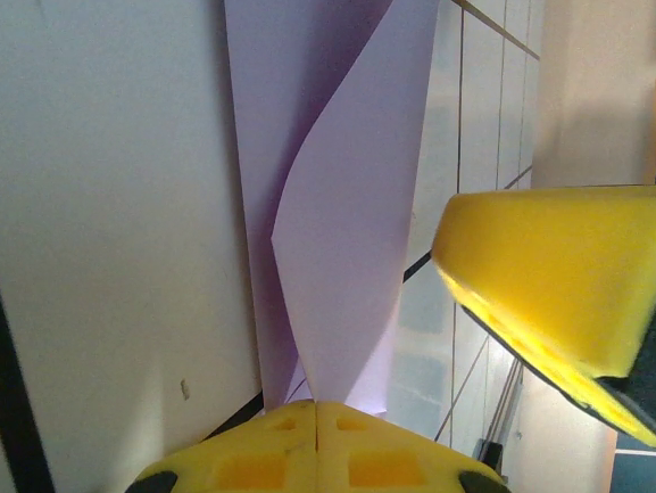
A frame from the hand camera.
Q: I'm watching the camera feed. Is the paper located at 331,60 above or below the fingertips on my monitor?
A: The paper located at 331,60 appears above the fingertips in the picture.
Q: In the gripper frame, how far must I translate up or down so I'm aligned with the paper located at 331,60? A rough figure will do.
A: You'd move 0.07 metres up.
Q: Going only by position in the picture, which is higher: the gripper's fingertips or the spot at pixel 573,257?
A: The spot at pixel 573,257 is higher in the picture.
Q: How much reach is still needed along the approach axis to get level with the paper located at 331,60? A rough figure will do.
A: Something like 0.04 metres.
